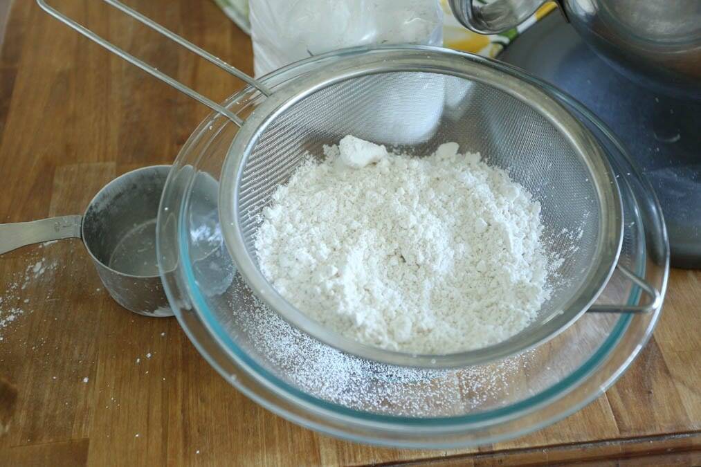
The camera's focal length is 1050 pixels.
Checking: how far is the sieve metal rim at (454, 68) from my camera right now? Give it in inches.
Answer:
22 in.
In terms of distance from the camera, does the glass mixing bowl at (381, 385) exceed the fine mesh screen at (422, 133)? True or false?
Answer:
False.
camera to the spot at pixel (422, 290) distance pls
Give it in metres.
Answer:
0.51 m.
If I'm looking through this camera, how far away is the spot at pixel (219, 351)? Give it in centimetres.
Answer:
48 cm.
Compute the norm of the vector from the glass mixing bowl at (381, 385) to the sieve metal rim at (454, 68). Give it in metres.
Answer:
0.18 m.
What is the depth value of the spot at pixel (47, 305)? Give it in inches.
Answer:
21 in.
